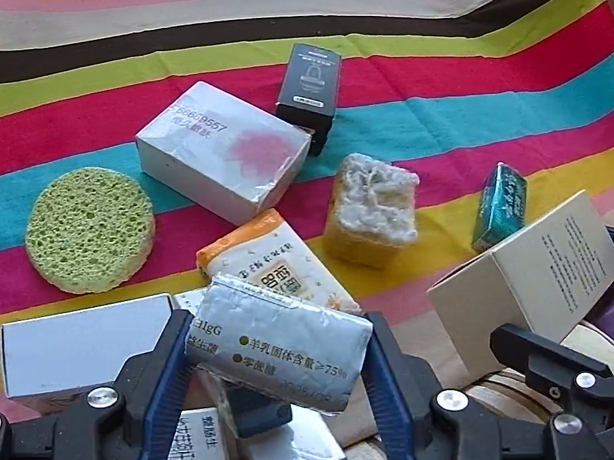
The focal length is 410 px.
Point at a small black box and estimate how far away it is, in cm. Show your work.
Pixel: (306, 106)
Edge pixels: (280, 91), (335, 106)
Size in the image = sqrt((335 - 280)^2 + (106 - 91)^2) = 57 px
Physical size: about 3.8 cm
Distance from the camera = focal length * physical size / size in the image = 410 * 3.8 / 57 = 27.3 cm
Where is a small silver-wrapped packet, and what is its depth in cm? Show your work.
Pixel: (299, 351)
Edge pixels: (195, 319), (360, 370)
Size in the image = sqrt((360 - 195)^2 + (370 - 319)^2) = 173 px
Physical size: about 4.3 cm
Distance from the camera = focal length * physical size / size in the image = 410 * 4.3 / 173 = 10.2 cm
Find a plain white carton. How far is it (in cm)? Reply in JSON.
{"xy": [539, 280], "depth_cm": 13.6}
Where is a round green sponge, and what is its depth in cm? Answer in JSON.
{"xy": [91, 225], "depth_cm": 21.4}
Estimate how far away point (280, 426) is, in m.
0.141
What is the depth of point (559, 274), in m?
0.139
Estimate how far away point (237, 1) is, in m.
0.411
